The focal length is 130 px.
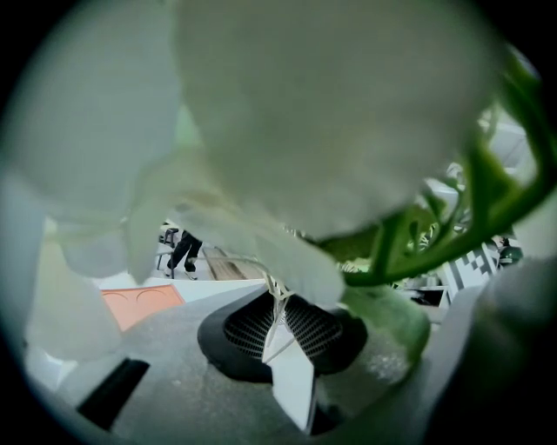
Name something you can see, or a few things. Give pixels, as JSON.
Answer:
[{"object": "orange tray", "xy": [138, 304]}]

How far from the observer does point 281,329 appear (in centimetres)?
31.6

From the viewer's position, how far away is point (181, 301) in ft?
0.85
